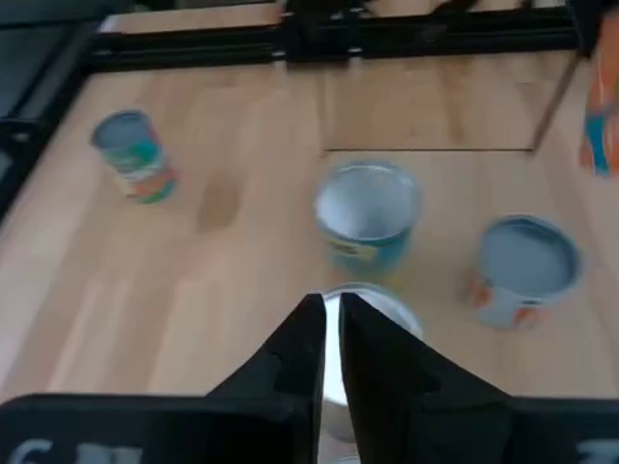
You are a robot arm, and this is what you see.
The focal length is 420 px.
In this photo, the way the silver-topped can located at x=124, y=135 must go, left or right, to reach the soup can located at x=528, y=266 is right.
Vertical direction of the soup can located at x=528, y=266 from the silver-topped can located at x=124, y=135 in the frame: down
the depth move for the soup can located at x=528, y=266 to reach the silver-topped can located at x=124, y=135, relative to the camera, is farther
